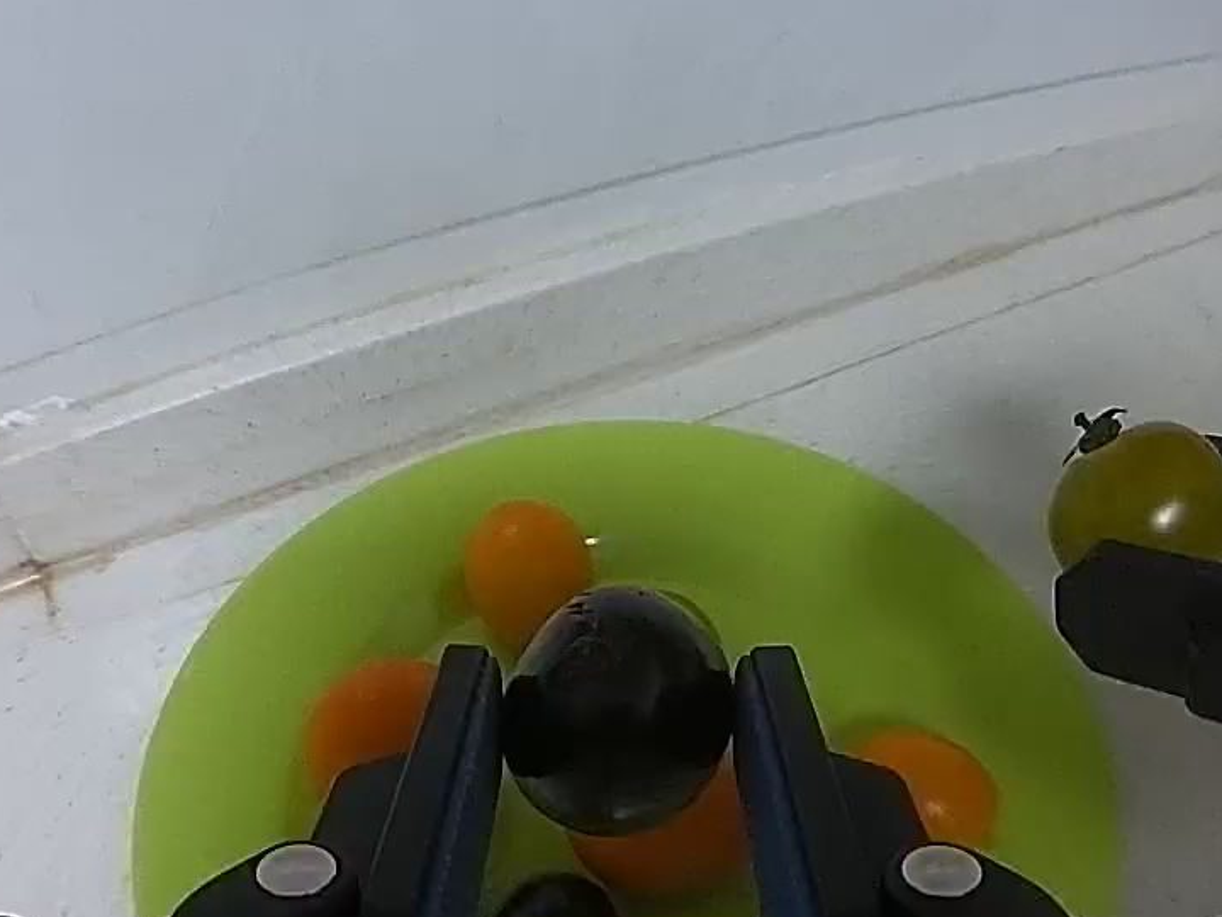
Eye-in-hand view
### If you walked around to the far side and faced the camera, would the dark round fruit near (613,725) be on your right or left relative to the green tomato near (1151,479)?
right

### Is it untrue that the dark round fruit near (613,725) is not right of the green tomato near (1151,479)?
no

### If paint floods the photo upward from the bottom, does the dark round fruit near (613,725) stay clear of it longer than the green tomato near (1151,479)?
no

